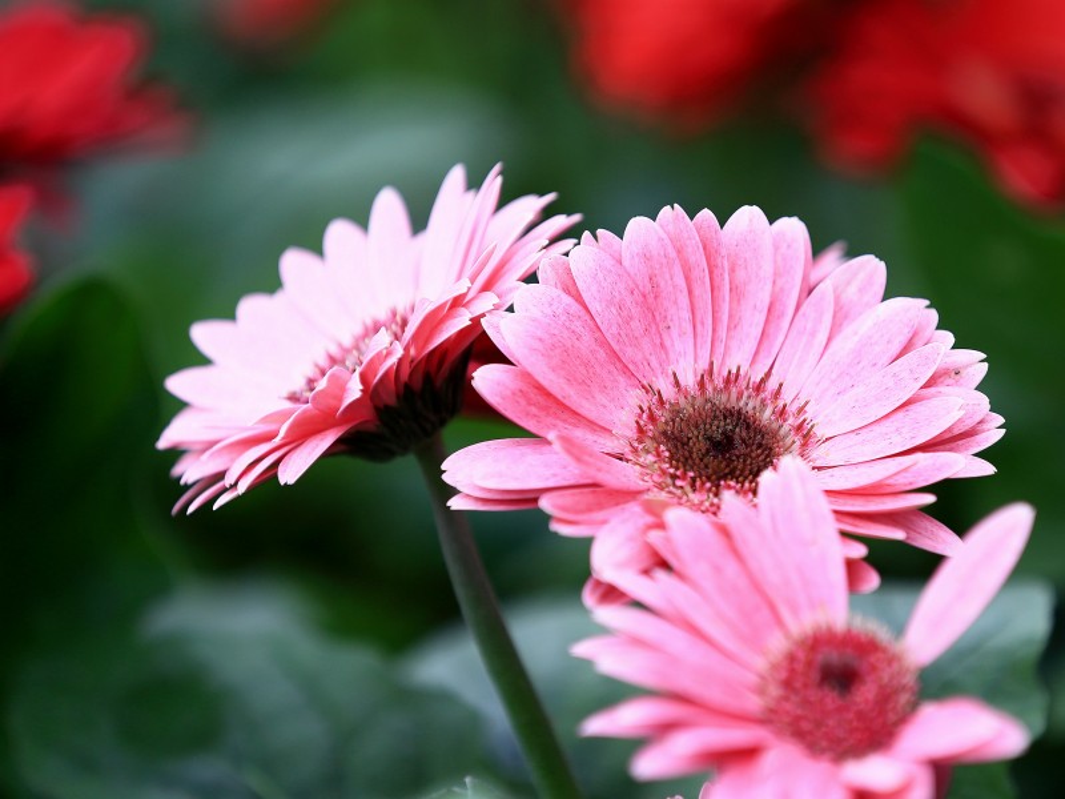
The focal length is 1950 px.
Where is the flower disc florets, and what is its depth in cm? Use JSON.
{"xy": [715, 436], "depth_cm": 35.0}
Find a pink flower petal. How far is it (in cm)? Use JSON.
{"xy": [792, 545], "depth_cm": 29.5}
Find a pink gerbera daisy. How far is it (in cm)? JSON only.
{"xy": [720, 388], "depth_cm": 35.9}
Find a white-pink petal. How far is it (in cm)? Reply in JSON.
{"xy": [967, 582], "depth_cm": 28.8}
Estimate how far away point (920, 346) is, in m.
0.33
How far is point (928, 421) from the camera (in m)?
0.32
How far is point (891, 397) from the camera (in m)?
0.33
